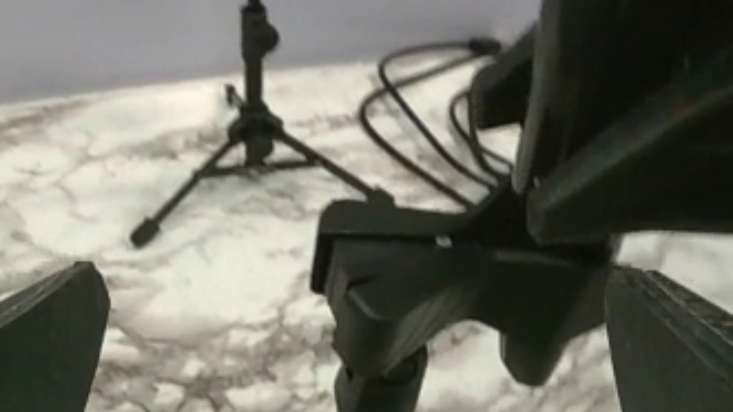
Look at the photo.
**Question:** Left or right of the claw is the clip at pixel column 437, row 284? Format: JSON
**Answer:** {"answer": "right"}

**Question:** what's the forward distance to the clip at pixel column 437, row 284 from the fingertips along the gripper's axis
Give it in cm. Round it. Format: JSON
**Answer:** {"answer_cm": 4}

